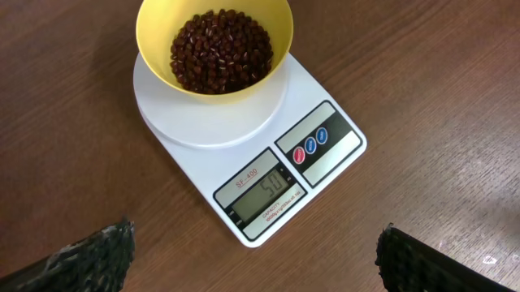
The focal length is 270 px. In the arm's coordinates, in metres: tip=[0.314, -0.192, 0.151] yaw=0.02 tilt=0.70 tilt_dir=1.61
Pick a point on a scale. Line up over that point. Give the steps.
Scale: pixel (204, 130)
Spot straight below the gripper: (261, 224)
Error right in the image ≈ -0.051 m
Error up in the image ≈ 0.079 m
Image right, in the arm's axes = (cos(yaw), sin(yaw)) = (cos(0.02), sin(0.02)) = (1.000, 0.020)
Image up, in the arm's axes = (-sin(yaw), cos(yaw)) = (-0.020, 1.000)
Move = error right × image right + error up × image up = -0.051 × (1.000, 0.020) + 0.079 × (-0.020, 1.000) = (-0.053, 0.078) m
New position = tip + move = (0.314, -0.192) + (-0.053, 0.078) = (0.261, -0.114) m
Length of the move = √((-0.053)² + 0.078²) = 0.094 m
Lined up before moving (within 0.02 m)? 0.094 ≥ 0.02, so no
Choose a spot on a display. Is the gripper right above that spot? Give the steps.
Display: pixel (262, 195)
Spot straight below the gripper: (261, 224)
Error right in the image ≈ 0.000 m
Error up in the image ≈ 0.025 m
Image right, in the arm's axes = (cos(yaw), sin(yaw)) = (cos(0.02), sin(0.02)) = (1.000, 0.020)
Image up, in the arm's axes = (-sin(yaw), cos(yaw)) = (-0.020, 1.000)
Move = error right × image right + error up × image up = 0.000 × (1.000, 0.020) + 0.025 × (-0.020, 1.000) = (-0.001, 0.025) m
New position = tip + move = (0.314, -0.192) + (-0.001, 0.025) = (0.313, -0.167) m
Length of the move = √((-0.001)² + 0.025²) = 0.025 m
Lined up (within 0.02 m)? 0.025 ≥ 0.02, so no
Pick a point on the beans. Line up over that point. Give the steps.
Beans: pixel (221, 50)
Spot straight below the gripper: (261, 224)
Error right in the image ≈ -0.036 m
Error up in the image ≈ 0.147 m
Image right, in the arm's axes = (cos(yaw), sin(yaw)) = (cos(0.02), sin(0.02)) = (1.000, 0.020)
Image up, in the arm's axes = (-sin(yaw), cos(yaw)) = (-0.020, 1.000)
Move = error right × image right + error up × image up = -0.036 × (1.000, 0.020) + 0.147 × (-0.020, 1.000) = (-0.039, 0.146) m
New position = tip + move = (0.314, -0.192) + (-0.039, 0.146) = (0.275, -0.046) m
Length of the move = √((-0.039)² + 0.146²) = 0.151 m
Lined up before moving (within 0.02 m)? 0.151 ≥ 0.02, so no
